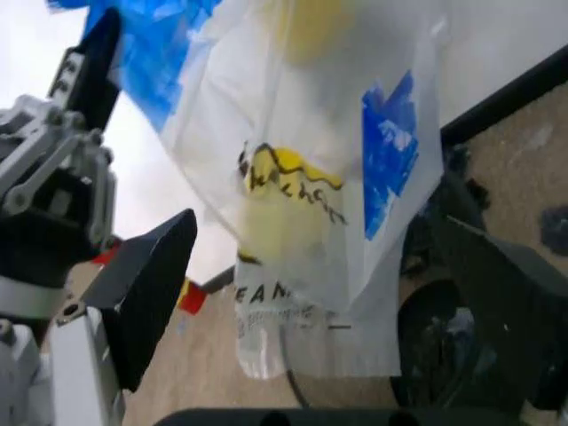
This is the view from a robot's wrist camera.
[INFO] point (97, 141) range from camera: 18.2 cm.
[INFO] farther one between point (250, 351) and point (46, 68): Point (46, 68).
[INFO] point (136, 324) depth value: 7.9 cm.
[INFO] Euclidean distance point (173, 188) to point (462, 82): 61.6 cm.
